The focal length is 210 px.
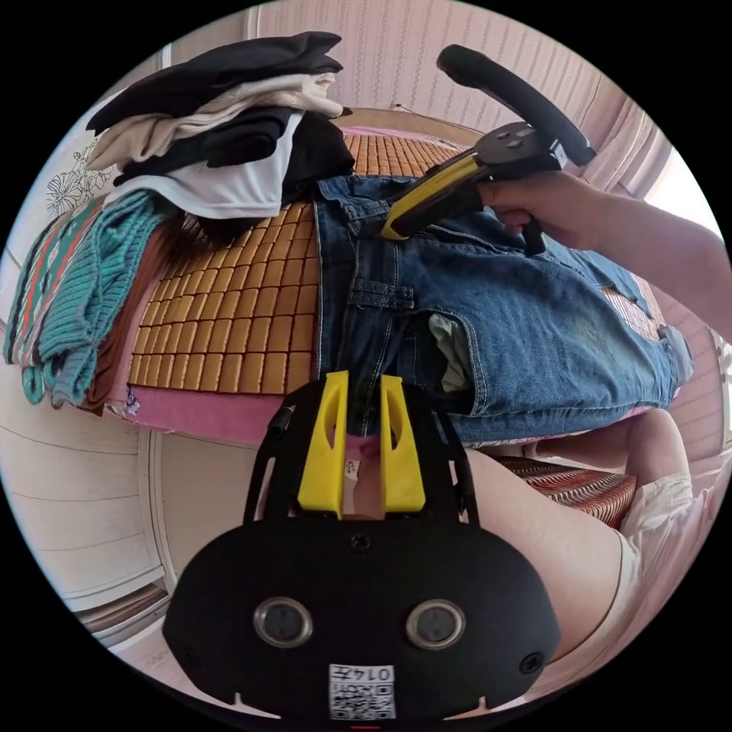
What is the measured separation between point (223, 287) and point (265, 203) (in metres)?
0.121

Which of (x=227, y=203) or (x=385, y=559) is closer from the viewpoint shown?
(x=385, y=559)

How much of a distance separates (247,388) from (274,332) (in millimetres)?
64

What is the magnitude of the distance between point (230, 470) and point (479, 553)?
90.1 cm

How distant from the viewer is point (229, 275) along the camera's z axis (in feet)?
0.770

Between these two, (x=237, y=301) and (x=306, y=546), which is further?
(x=237, y=301)

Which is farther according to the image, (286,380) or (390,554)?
(286,380)

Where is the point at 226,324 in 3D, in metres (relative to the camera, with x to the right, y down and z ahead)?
(-0.163, -0.057, 0.213)

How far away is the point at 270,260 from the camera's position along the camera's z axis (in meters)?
0.242

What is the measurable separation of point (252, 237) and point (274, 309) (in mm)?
154

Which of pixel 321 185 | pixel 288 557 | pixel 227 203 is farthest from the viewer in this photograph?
pixel 321 185

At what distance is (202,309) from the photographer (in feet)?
0.719

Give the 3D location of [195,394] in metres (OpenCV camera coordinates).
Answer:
(-0.190, 0.022, 0.193)

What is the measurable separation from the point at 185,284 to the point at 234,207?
0.133 metres

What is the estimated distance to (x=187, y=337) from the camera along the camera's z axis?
206 millimetres

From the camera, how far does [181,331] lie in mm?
209

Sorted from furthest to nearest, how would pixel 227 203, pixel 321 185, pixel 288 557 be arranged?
pixel 321 185
pixel 227 203
pixel 288 557

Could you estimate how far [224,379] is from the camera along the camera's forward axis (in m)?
0.196

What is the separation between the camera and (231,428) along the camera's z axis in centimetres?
20.9

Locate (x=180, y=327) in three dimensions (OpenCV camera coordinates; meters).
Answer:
(-0.240, -0.060, 0.209)

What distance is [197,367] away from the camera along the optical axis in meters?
0.197

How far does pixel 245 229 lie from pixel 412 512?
1.248 ft

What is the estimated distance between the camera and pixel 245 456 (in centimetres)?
69.6
